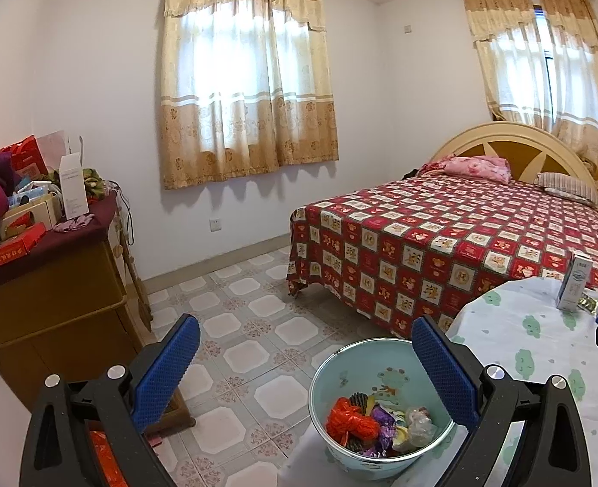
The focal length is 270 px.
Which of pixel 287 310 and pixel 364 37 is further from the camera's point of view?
pixel 364 37

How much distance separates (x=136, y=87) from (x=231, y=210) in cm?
118.4

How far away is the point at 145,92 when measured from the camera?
1347 mm

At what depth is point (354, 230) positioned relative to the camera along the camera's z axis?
3.475 feet

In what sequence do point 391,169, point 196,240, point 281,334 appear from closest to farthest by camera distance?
point 281,334 < point 196,240 < point 391,169

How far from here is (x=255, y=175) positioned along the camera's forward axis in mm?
2022

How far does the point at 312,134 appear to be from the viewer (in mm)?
2156

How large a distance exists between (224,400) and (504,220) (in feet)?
4.659

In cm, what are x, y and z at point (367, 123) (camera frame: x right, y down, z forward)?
(73.3, -129.2, 260.0)

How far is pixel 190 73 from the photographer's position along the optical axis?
56.04 inches

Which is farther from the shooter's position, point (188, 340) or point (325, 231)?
point (325, 231)

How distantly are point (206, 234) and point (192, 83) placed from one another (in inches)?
43.65

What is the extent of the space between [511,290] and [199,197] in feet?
6.098

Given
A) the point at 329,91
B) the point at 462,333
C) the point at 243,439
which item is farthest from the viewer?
the point at 329,91

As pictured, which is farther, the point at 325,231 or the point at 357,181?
the point at 357,181

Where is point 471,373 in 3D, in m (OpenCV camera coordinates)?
(0.056, 0.043, 0.066)

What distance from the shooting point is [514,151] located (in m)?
1.742

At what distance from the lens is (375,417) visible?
0.378m

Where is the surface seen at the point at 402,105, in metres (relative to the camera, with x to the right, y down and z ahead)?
(1.186, -1.595, 2.614)

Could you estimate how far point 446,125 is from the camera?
89.78 inches

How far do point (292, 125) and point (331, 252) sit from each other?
4.245ft

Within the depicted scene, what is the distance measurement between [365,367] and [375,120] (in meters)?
2.841

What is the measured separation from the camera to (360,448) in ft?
1.029
